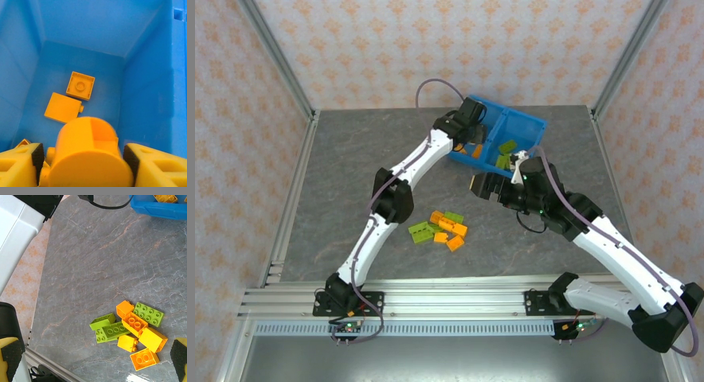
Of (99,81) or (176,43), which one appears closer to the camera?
(176,43)

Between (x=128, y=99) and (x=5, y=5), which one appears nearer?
(x=5, y=5)

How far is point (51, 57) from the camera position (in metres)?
0.220

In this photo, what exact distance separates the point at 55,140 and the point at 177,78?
146mm

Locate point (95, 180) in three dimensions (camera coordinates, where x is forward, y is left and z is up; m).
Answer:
(0.068, -0.001, -0.039)

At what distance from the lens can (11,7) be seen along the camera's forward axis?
0.121 metres

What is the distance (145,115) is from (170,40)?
0.064 meters

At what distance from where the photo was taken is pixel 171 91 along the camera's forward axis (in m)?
0.111

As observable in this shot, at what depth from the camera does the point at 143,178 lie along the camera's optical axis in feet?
0.234

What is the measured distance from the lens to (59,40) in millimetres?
222

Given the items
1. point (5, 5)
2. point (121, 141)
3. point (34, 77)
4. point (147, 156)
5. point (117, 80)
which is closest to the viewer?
point (147, 156)

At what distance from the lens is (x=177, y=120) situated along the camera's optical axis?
10.3 cm

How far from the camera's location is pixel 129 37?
7.77 inches

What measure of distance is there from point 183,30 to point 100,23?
0.091 meters

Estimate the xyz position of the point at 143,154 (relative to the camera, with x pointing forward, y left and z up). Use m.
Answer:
(0.076, -0.024, -0.030)

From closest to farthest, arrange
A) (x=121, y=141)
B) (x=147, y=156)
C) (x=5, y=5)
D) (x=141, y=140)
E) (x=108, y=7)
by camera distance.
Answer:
(x=147, y=156)
(x=5, y=5)
(x=141, y=140)
(x=108, y=7)
(x=121, y=141)

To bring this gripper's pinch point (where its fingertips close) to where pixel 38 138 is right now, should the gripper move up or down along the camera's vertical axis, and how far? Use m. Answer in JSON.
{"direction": "down", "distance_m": 0.021}

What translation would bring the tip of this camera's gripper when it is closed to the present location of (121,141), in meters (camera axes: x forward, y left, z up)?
(0.089, -0.039, -0.022)

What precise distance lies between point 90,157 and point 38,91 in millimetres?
159

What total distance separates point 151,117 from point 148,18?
0.107 metres

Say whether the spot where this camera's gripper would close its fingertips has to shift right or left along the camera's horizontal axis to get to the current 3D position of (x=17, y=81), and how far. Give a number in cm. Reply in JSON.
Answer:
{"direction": "left", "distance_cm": 7.6}

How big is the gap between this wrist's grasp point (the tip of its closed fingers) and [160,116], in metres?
0.063

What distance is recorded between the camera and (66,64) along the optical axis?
221 mm

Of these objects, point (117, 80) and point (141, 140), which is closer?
point (141, 140)

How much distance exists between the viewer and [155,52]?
147 mm

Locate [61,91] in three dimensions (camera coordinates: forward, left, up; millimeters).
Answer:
(207, 44, 2)

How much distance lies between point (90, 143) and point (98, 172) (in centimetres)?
1.3
